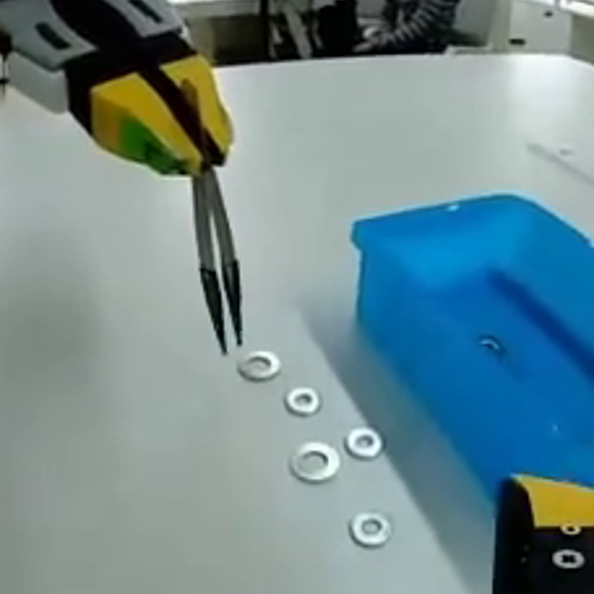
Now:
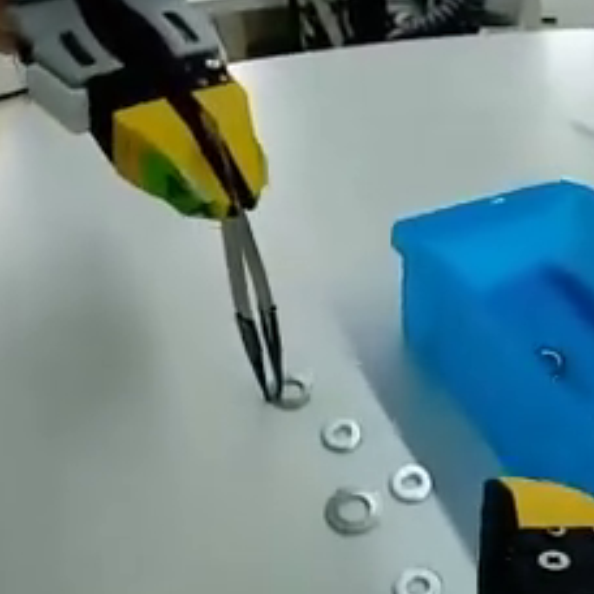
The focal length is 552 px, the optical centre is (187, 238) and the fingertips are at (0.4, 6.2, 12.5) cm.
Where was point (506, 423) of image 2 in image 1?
[449, 397]
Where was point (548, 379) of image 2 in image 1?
[488, 362]
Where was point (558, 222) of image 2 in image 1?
[505, 232]
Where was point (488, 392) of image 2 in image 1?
[434, 369]
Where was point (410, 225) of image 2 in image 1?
[369, 225]
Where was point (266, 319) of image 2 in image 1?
[228, 272]
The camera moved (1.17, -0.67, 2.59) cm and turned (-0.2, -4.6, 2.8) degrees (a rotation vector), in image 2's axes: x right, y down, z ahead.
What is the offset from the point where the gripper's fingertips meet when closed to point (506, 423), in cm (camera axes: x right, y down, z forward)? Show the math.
Same point in image 1: (449, 397)
Lens distortion: too large to triangulate
Depth by eye ≈ 16.2 cm
Right of the camera ≈ 11.2 cm
Down from the camera ≈ 6.5 cm
Offset = (right, down, depth) − fingertips = (11.2, 6.5, 16.2) − (0.4, 6.2, 12.5) = (10.8, 0.3, 3.7) cm
Between the fingers? no
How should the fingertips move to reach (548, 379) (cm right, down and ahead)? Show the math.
Same point in image 1: (488, 362)
Lens distortion: too large to triangulate
Depth by eye ≈ 13.7 cm
Right of the camera ≈ 10.9 cm
Down from the camera ≈ 4.3 cm
Offset = (right, down, depth) − fingertips = (10.9, 4.3, 13.7) − (0.4, 6.2, 12.5) = (10.5, -1.9, 1.2) cm
Between the fingers? no
